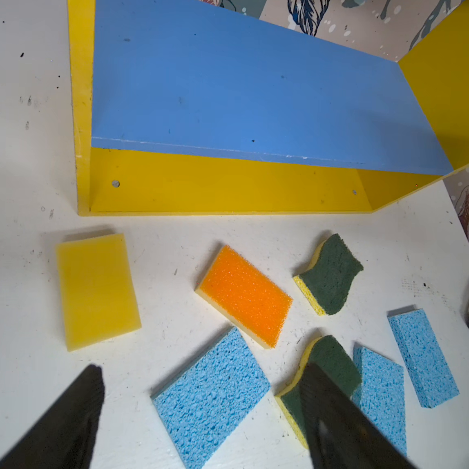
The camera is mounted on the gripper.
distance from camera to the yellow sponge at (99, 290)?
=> 0.280 metres
